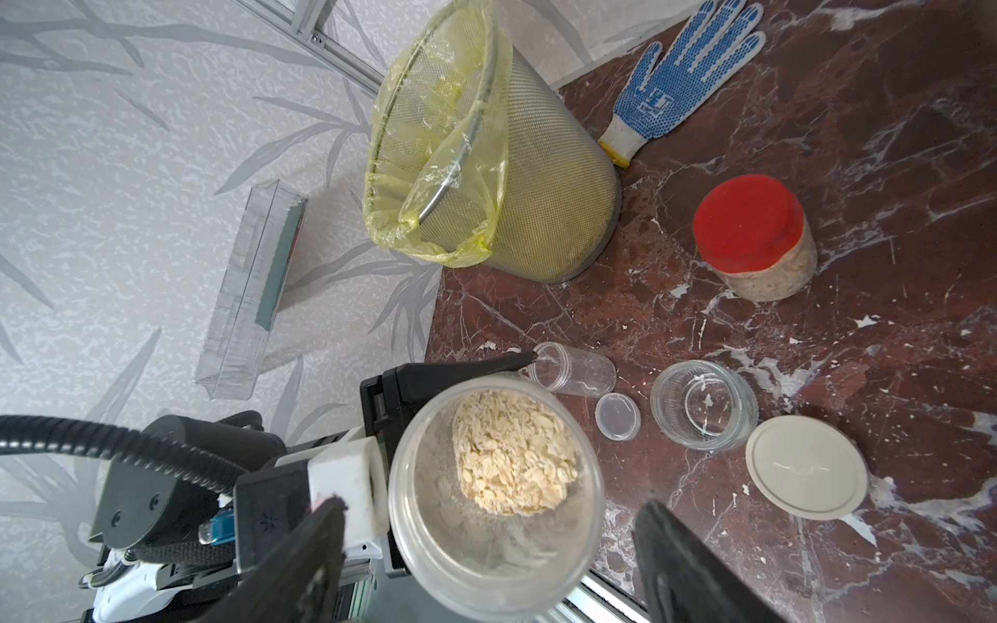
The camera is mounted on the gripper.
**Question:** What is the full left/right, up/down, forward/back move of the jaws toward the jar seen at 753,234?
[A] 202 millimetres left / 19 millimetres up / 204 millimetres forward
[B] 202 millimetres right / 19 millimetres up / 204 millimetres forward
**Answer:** B

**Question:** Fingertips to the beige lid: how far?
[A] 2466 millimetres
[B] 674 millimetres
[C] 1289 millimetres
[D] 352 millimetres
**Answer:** D

